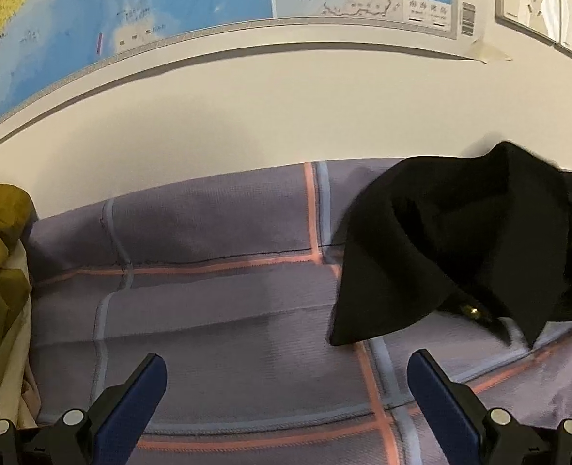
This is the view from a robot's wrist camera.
1. Does the camera see pixel (201, 329) at a greater distance than pixel (371, 377)?
yes
2. distance from camera to pixel (280, 89) (inches)? Leave out the unit.
7.9
3. what depth is pixel (284, 141) at
I need it in inches. Leave out the unit.
8.9
4. Determine whether pixel (299, 143) is positioned at a distance of less than 20 in from the camera.
yes
5. distance from camera to pixel (106, 296) (inches)? Leave out the unit.
7.7
6. Report the depth value at pixel (234, 270). I need it in inches. Leave out the unit.
9.2
7. Pixel (284, 141) to pixel (371, 377), how far (inches)? Leave out the unit.
7.0
